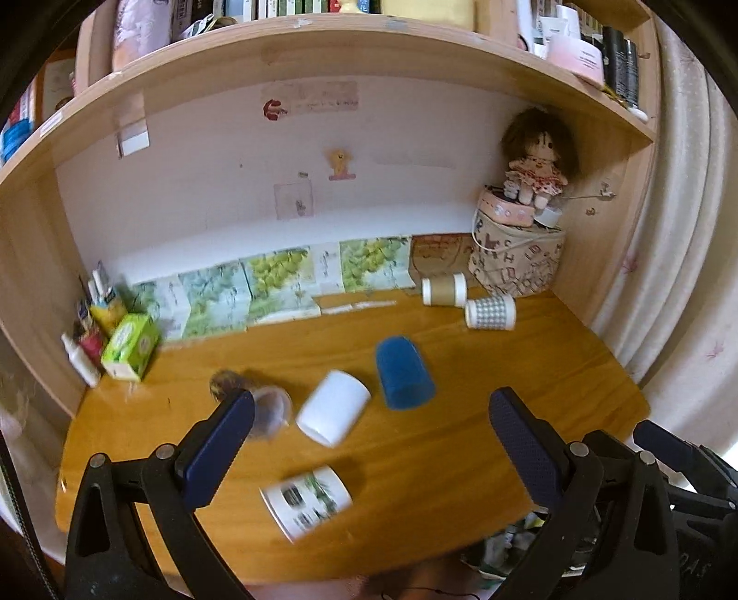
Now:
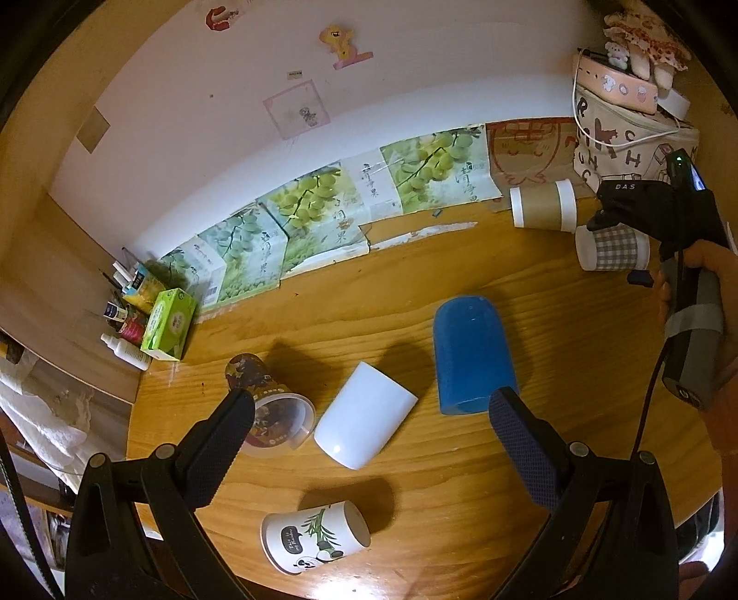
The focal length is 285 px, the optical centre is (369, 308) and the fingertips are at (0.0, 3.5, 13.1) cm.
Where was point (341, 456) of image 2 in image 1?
[322, 434]
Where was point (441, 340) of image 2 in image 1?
[383, 363]
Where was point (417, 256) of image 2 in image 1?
[356, 319]
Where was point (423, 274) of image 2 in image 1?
[361, 330]
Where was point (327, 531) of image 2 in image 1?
[321, 483]
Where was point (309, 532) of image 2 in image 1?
[306, 485]
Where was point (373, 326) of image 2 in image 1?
[327, 360]
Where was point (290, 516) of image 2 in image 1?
[284, 481]
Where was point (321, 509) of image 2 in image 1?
[309, 472]
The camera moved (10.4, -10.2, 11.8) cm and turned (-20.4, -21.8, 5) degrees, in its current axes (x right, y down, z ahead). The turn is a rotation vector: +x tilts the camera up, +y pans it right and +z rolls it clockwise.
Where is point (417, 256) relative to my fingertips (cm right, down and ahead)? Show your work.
In image 1: (356, 319)
Lens distortion: small
Without the rotation = (356, 319) rotated by (20.4, 21.8, -5) degrees = (468, 207)
Disparity in x = 468 - 417 = 51 px
Pixels from centre = 468 - 369 = 99 px
Depth = (focal length * move right - pixels from centre * move ahead) / disparity = (285 * 10.4 - 99 * 11.8) / 51 = (2964 - 1168.2) / 51 = 1795.8 / 51 = 35.2 cm
Right of the camera = (x - centre x) * depth / focal length = (417 - 369) * 35.2 / 285 = 5.9 cm
Down from the camera = (y - centre y) * depth / focal length = (256 - 308) * 35.2 / 285 = -6.4 cm
Offset = (right, down, depth) - fingertips = (5.9, -6.4, 35.2) - (0.0, 3.5, 13.1) = (5.9, -9.9, 22.1) cm
Is that point where the fingertips would close? no
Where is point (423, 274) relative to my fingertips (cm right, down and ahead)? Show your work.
In image 1: (361, 330)
Lens distortion: small
Without the rotation = (361, 330) rotated by (20.4, 21.8, -5) degrees = (474, 219)
Disparity in y = 219 - 274 = -55 px
Pixels from centre = 219 - 308 = -89 px
Depth = (focal length * move down - pixels from centre * move ahead) / disparity = (285 * (-10.2) - (-89) * 11.8) / (-55) = (-2907 - (-1050.2)) / (-55) = -1856.8 / (-55) = 33.8 cm
Right of the camera = (x - centre x) * depth / focal length = (423 - 369) * 33.8 / 285 = 6.4 cm
Down from the camera = (y - centre y) * depth / focal length = (274 - 308) * 33.8 / 285 = -4.0 cm
Offset = (right, down, depth) - fingertips = (6.4, -4.0, 33.8) - (0.0, 3.5, 13.1) = (6.4, -7.5, 20.7) cm
Is that point where the fingertips would close? no
